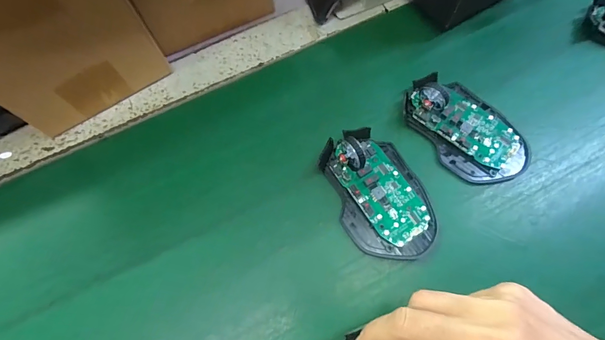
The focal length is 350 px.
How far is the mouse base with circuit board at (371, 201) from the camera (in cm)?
28.3
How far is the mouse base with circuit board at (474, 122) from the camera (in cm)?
31.0
